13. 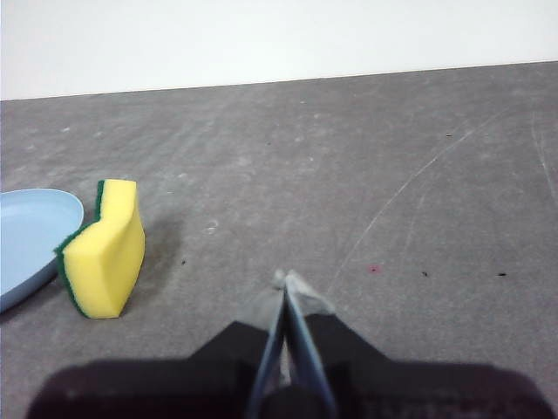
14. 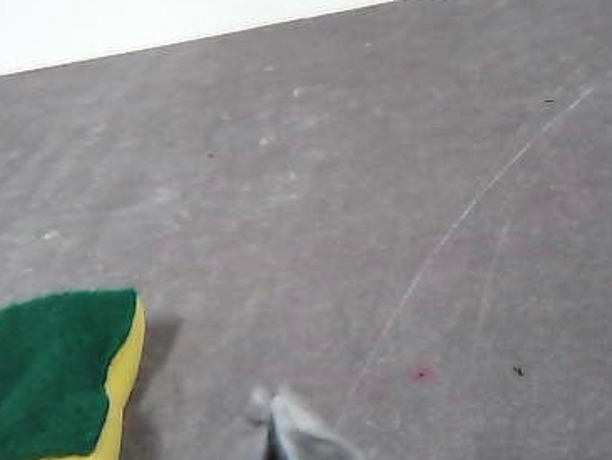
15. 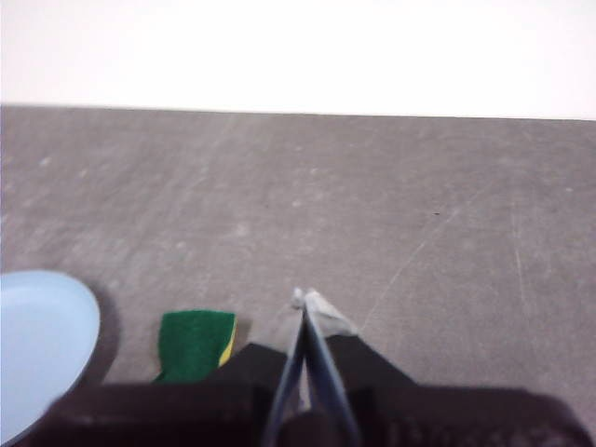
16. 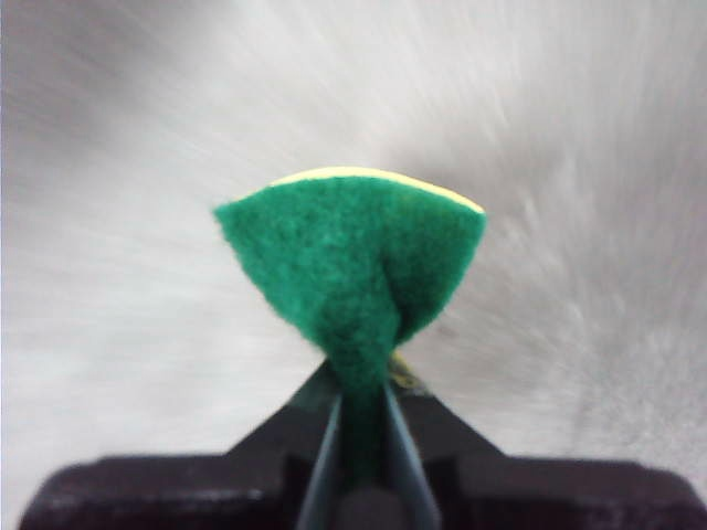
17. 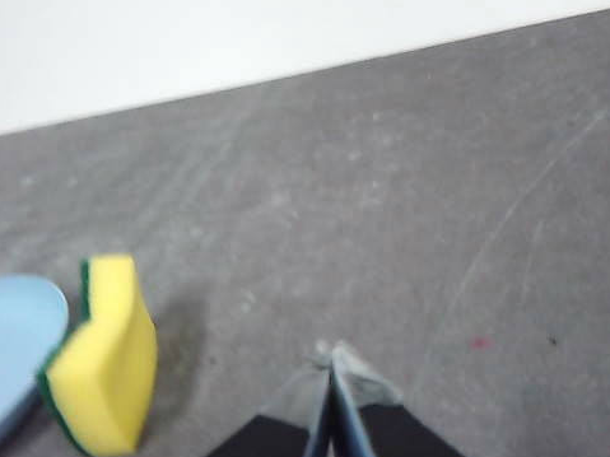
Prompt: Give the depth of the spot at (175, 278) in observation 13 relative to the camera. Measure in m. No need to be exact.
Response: Approximately 0.32 meters

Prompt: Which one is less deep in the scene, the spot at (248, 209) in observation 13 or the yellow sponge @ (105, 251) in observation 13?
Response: The yellow sponge @ (105, 251) in observation 13

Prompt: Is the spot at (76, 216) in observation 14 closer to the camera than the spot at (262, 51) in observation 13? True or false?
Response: True

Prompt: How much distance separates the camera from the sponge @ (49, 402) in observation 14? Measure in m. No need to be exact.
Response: Approximately 0.28 meters

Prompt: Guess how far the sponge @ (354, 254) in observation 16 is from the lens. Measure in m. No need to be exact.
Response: Approximately 0.10 meters

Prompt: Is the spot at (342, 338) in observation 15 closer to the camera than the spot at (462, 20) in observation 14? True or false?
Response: True

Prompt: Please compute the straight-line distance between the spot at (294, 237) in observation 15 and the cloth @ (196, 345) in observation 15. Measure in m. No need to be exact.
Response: Approximately 0.19 meters

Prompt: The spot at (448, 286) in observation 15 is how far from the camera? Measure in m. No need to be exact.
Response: Approximately 0.45 meters

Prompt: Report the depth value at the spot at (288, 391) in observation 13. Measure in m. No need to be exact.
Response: Approximately 0.09 meters

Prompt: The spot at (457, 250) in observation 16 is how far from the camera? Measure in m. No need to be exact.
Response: Approximately 0.12 meters

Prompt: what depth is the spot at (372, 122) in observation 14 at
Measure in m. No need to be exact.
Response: Approximately 0.52 meters

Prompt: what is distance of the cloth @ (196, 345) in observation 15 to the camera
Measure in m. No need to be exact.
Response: Approximately 0.36 meters

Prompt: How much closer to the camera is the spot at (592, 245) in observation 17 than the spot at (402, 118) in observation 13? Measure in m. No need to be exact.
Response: 0.20 meters

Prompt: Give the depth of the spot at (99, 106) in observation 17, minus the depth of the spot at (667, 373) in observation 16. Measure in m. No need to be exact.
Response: 0.68 meters

